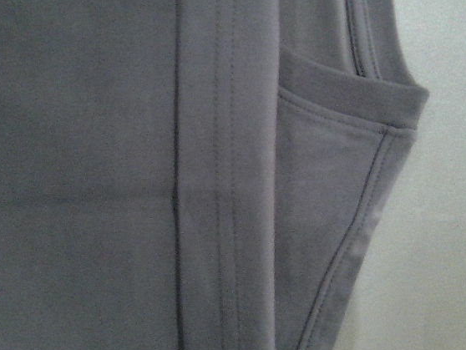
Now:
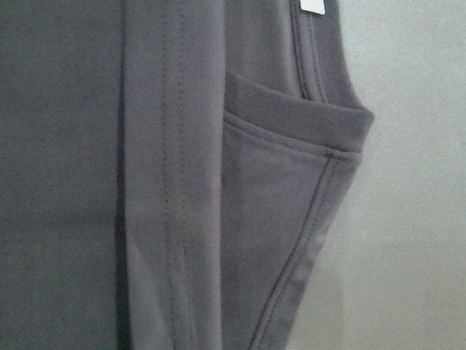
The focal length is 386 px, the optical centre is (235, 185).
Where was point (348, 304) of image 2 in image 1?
[403, 281]
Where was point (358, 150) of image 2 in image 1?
[413, 127]
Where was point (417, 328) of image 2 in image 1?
out of view
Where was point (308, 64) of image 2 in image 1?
[363, 42]
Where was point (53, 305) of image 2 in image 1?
[121, 274]
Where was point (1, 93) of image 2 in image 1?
[73, 70]
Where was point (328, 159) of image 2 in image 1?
[383, 135]
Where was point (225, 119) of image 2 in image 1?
[281, 96]
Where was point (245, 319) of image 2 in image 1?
[303, 293]
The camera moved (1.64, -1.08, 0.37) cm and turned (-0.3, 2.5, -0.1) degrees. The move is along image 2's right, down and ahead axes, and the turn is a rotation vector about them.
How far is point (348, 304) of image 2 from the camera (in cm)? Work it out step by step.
In image 1: (403, 281)
Lens distortion: small
With the camera's turn undone = (403, 281) rotated by (0.3, -2.5, 0.1) degrees = (383, 277)
Shift in x = 383 - 348 = 35 px
Pixels from centre = 383 - 235 = 148 px
Depth = (focal length * move right - pixels from centre * move ahead) / shift = (386 * 1.64 - 148 * 0.37) / 35 = (633.04 - 54.76) / 35 = 578.28 / 35 = 16.5 cm
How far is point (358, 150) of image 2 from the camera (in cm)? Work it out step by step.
In image 1: (413, 127)
Lens distortion: small
With the camera's turn undone = (413, 127) rotated by (0.3, -2.5, 0.1) degrees = (393, 126)
Shift in x = 393 - 358 = 35 px
Pixels from centre = 393 - 235 = 158 px
Depth = (focal length * move right - pixels from centre * move ahead) / shift = (386 * 1.64 - 158 * 0.37) / 35 = (633.04 - 58.46) / 35 = 574.58 / 35 = 16.4 cm
